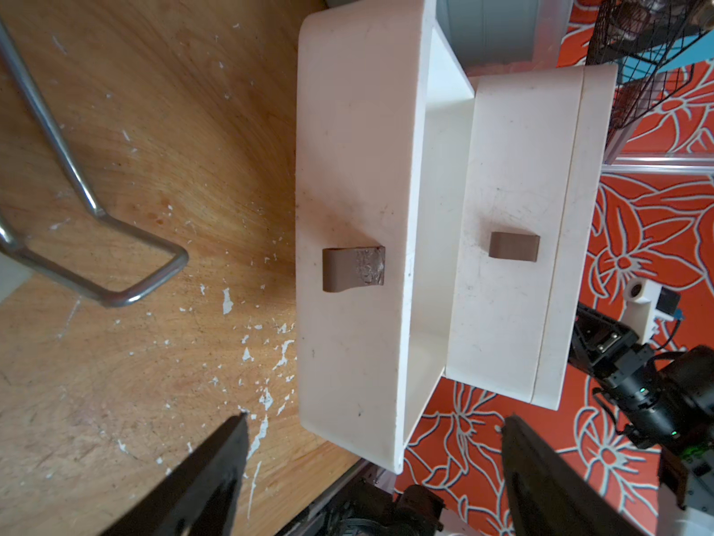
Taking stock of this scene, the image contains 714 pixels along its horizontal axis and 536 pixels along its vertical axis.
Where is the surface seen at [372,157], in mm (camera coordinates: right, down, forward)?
(9, -56, 161)

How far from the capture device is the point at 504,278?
252 mm

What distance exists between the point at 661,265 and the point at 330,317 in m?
0.856

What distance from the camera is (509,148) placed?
238 millimetres

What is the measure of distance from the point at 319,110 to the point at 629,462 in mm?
889

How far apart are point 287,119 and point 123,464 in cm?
26.2

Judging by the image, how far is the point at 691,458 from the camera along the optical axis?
33.5 centimetres

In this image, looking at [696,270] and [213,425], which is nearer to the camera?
[213,425]

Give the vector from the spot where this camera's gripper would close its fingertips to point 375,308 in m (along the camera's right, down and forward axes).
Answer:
(0.007, -0.026, 0.078)

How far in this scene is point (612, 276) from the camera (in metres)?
0.694

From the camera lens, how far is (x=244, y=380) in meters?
0.270

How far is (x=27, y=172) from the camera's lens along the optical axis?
0.136 metres

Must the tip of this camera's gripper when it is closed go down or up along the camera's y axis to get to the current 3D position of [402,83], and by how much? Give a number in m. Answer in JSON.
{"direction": "up", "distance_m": 0.135}

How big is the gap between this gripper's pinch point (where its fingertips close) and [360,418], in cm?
10.8

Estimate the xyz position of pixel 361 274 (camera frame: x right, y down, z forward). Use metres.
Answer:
(0.003, 0.003, 0.157)

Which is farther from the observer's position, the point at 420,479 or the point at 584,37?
the point at 420,479

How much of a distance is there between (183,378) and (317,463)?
0.268m

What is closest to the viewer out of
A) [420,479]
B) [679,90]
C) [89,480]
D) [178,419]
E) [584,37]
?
[89,480]

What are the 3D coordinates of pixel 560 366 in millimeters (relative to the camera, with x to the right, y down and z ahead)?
(168, 75, 241)

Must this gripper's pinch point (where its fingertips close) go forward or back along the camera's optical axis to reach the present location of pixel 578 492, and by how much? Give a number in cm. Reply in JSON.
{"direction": "back", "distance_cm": 3.5}

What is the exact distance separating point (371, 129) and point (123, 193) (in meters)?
0.140

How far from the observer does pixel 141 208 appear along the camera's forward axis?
0.178 m

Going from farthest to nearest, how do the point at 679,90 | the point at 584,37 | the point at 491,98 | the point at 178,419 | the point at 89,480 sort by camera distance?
1. the point at 679,90
2. the point at 584,37
3. the point at 491,98
4. the point at 178,419
5. the point at 89,480

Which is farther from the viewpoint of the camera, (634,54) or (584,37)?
(584,37)

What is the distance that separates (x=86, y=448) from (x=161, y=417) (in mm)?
40

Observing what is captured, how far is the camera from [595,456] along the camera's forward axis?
64.9 centimetres

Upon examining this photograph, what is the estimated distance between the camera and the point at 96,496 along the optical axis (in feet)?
0.591
